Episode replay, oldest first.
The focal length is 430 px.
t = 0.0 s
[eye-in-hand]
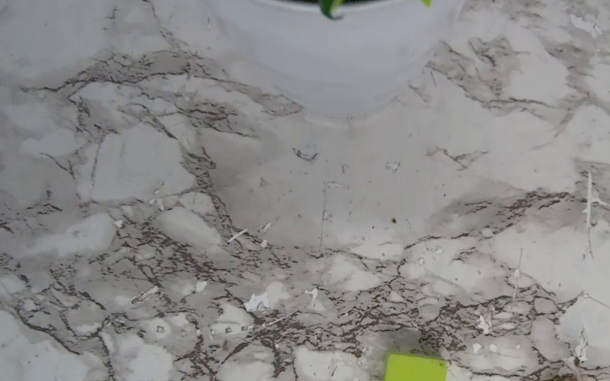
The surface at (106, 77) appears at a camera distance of 267 mm.
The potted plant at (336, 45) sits 147 mm from the camera.
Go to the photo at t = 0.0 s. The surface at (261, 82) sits 256 mm from the camera.
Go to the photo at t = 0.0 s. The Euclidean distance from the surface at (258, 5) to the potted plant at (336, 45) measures 27 mm.
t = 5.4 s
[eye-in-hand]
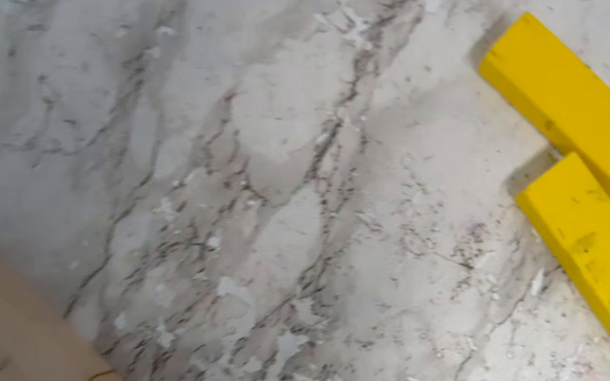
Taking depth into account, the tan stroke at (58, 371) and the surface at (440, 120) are 190 mm apart.
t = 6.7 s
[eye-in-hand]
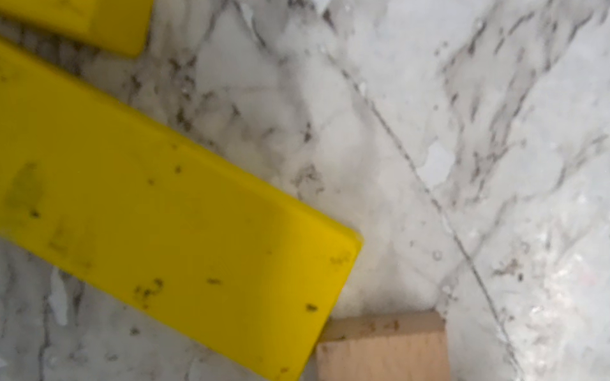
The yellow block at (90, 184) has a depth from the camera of 88 mm.
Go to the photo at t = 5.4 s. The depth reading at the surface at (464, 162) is 193 mm.
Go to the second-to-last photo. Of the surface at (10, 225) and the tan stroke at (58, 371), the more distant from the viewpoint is the surface at (10, 225).
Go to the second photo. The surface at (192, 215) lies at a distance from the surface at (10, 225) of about 79 mm.
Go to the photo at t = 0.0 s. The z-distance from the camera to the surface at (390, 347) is 214 mm.
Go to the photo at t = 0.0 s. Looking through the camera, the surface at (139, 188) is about 250 mm away.
